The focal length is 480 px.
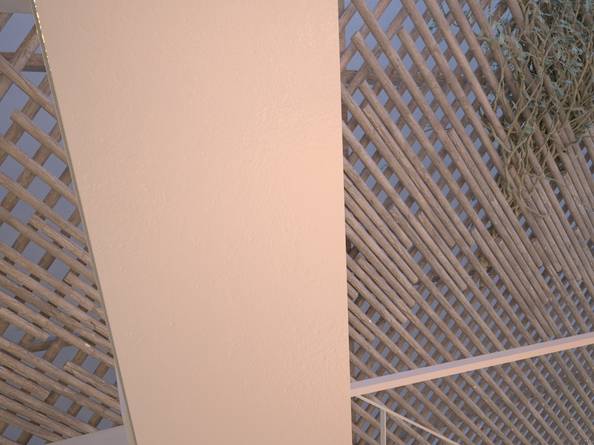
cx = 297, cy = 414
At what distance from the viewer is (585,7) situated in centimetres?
198

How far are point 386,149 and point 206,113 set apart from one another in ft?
5.91

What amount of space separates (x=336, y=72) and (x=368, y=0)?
3615mm

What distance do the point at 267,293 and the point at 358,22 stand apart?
3.61 m

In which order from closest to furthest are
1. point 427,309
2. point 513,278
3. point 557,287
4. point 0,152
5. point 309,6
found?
point 309,6 < point 0,152 < point 427,309 < point 513,278 < point 557,287

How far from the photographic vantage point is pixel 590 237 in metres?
2.50

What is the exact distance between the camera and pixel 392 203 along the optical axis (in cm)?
196

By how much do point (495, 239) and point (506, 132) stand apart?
0.44m

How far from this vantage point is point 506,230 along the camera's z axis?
2.23 m

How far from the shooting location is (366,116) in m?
1.74

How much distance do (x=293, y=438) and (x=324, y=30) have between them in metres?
0.24

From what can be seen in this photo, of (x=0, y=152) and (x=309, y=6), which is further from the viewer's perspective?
(x=0, y=152)

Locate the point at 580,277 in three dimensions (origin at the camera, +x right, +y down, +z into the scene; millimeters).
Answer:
(1524, -734, 2567)

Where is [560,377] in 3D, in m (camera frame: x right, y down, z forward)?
(1.59, -0.22, 2.88)

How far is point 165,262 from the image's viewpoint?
266 mm

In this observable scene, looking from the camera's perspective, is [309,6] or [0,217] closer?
[309,6]

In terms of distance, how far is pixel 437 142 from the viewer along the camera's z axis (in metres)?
3.44

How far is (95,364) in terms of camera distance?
10.2 ft

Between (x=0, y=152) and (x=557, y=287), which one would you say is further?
(x=557, y=287)

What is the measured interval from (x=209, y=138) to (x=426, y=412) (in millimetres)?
2296

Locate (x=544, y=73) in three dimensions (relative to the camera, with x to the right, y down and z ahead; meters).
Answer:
(1.05, -1.45, 2.03)

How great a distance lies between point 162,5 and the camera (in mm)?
226

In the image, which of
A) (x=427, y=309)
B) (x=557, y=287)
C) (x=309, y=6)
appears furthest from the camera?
(x=557, y=287)
